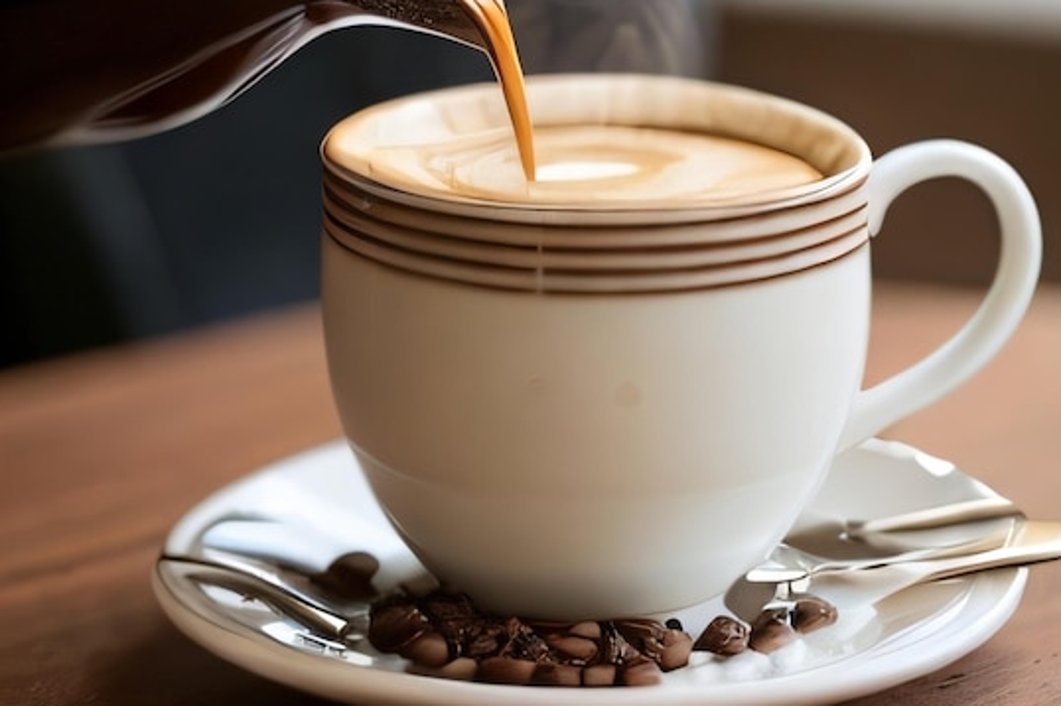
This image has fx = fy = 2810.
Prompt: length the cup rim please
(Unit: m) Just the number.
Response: 0.098

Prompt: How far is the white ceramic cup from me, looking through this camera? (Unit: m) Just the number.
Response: 0.445

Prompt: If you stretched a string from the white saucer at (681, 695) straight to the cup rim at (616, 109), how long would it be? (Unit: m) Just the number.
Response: 0.140

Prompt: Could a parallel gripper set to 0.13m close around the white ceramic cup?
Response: yes

